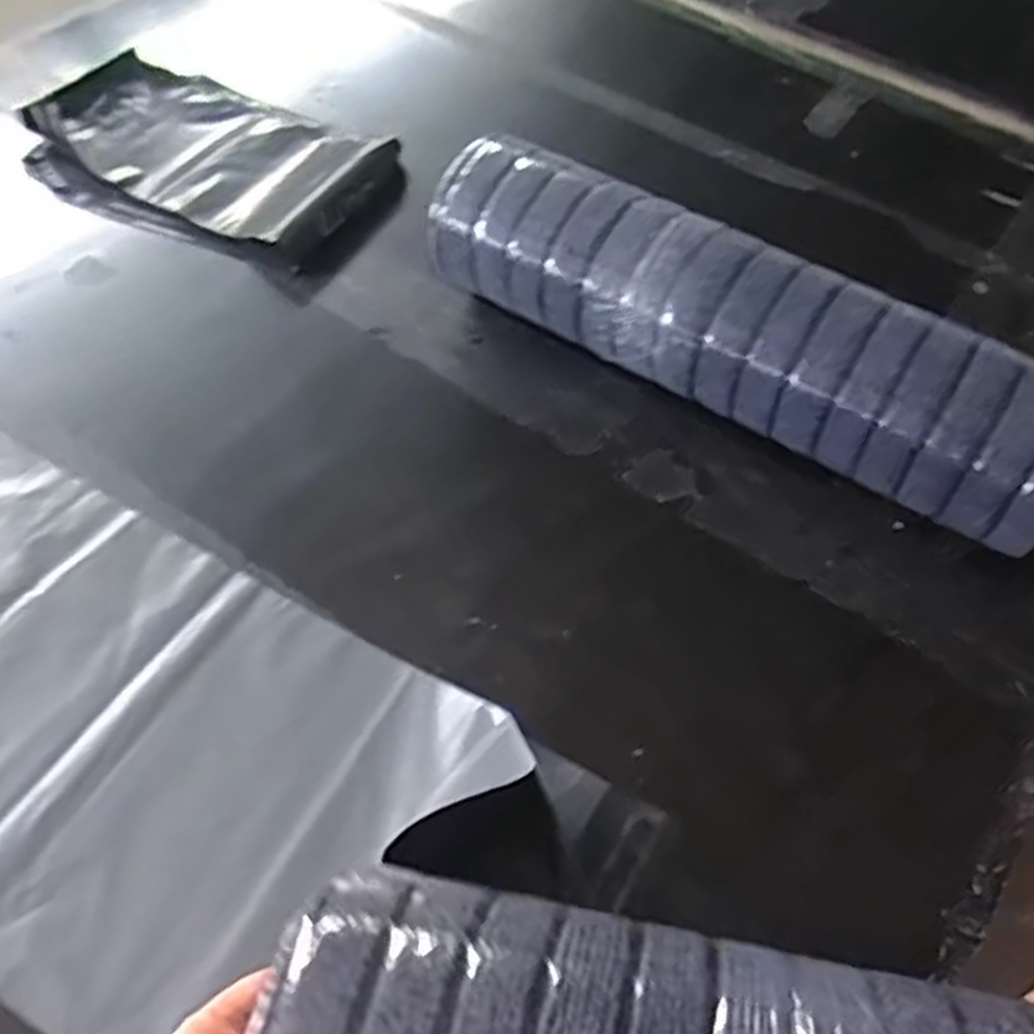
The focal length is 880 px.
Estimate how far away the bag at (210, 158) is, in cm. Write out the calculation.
Opposite edges: (28, 103), (358, 214)
Actual size ≈ 33.9 cm
Apparent size = √((358 - 28)² + (214 - 103)²) = 348 px
Distance from the camera = focal length · actual size / apparent size = 880 · 33.9 / 348 = 85.7 cm
